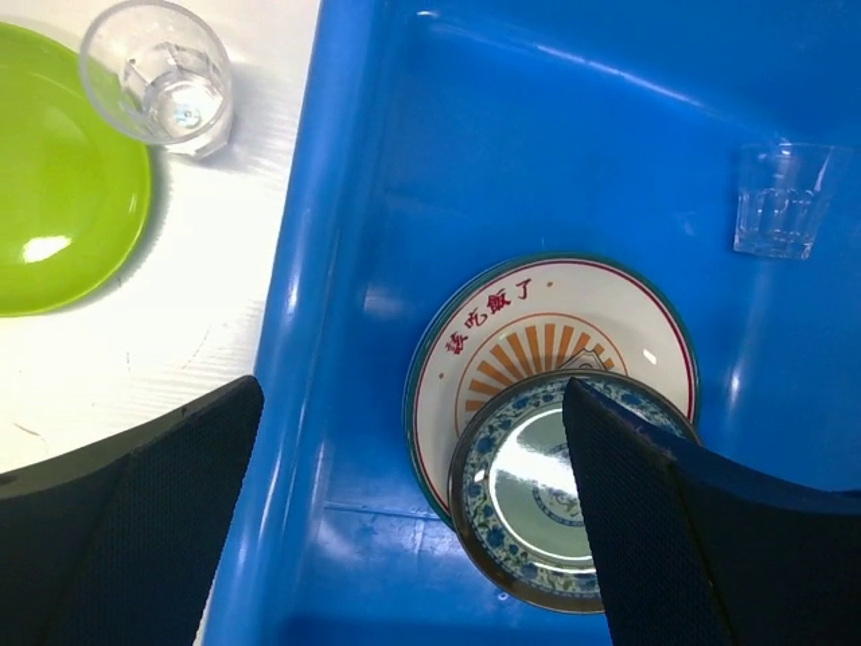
Q: Could a small leftward step, from the camera's view, help line the gripper up with the cup?
A: Yes.
Q: If the robot grabbed at the view's centre and missed the green plate located at 76,181, on which side of the green plate located at 76,181 did that attempt land, right or left?
A: Right.
Q: Would at least one of these be false in the camera view: 'the cup is left of the gripper', 'the gripper is right of the cup'?
A: No.
Q: Pushing the green plate located at 76,181 from its left side in the image, would it travel toward the middle or the edge of the photo?
A: The middle.
